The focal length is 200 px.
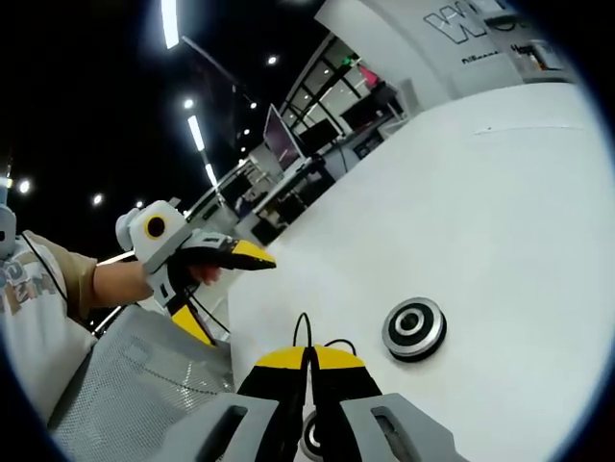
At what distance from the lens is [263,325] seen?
25.9 centimetres

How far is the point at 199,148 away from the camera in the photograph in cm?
276.8

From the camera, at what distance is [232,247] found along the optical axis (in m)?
0.198

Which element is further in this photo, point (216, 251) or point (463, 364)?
point (216, 251)

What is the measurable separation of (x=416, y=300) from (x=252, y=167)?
4.797m

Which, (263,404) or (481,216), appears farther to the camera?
(481,216)

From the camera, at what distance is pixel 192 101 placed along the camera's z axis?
168.6cm

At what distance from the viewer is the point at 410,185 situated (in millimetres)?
291

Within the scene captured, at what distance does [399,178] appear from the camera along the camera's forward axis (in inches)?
13.29

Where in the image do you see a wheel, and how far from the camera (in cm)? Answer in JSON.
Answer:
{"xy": [413, 328], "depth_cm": 10.3}

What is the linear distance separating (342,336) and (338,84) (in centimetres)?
370.6

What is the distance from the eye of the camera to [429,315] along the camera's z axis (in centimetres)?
10.4

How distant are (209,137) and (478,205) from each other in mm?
3913

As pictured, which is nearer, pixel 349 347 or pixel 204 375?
pixel 349 347

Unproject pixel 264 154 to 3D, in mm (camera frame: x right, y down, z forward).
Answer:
(-1071, -2122, 4399)

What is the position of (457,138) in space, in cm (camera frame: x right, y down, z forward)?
(30.9, -22.2, 29.8)

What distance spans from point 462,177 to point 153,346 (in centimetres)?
47.9

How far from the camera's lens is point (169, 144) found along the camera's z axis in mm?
2261
